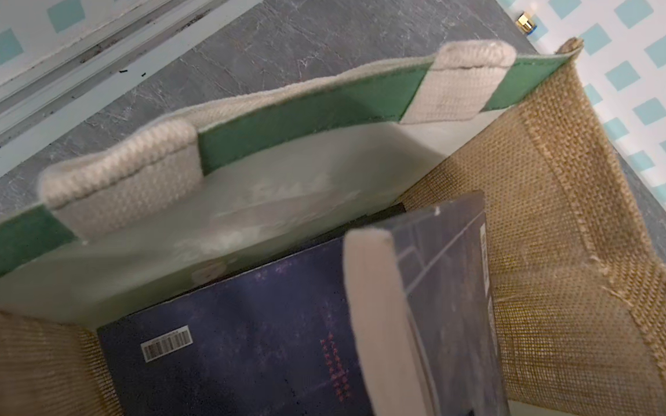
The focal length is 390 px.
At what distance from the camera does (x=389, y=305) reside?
60 mm

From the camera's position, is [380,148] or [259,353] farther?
[259,353]

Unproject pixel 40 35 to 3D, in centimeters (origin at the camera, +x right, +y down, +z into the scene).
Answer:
(-20.5, -11.3, 27.8)

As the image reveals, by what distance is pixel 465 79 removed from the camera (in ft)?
0.40

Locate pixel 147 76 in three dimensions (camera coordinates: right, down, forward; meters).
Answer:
(-0.151, -0.099, 0.321)

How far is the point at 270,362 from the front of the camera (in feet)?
0.68

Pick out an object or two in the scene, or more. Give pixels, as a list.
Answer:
- tilted book [430, 328]

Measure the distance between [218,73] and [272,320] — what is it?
23.8 cm

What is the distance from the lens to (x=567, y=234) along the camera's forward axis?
170 millimetres

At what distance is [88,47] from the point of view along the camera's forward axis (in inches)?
11.68

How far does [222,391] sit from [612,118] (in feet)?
1.80

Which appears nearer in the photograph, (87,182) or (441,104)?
(87,182)

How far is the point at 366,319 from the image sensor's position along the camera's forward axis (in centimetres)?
6.1

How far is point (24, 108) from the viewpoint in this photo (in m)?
0.27

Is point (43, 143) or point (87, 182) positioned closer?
point (87, 182)

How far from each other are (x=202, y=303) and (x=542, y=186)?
0.17 meters

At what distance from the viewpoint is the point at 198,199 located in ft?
0.35

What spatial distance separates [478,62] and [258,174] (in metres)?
0.07
